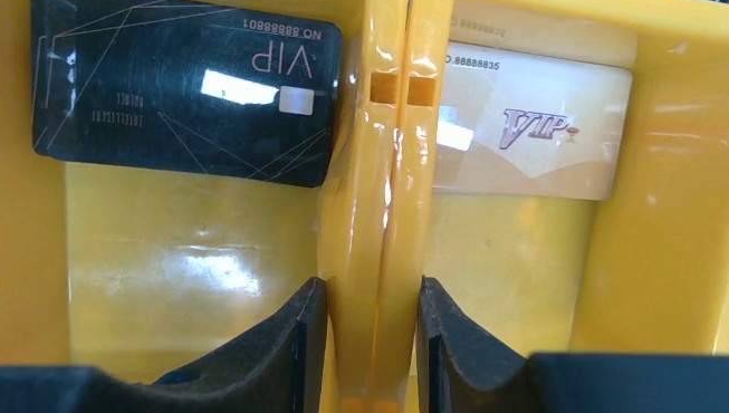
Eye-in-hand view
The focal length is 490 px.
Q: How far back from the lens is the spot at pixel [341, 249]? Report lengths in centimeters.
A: 13.0 centimeters
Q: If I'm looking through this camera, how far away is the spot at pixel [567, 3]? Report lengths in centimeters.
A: 12.9 centimeters
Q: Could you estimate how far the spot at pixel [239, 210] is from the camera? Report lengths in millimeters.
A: 194 millimeters
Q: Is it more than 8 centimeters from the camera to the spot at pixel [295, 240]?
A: yes
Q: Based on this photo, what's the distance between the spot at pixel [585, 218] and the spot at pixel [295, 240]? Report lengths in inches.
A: 5.1 inches
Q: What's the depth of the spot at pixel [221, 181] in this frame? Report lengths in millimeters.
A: 191 millimeters
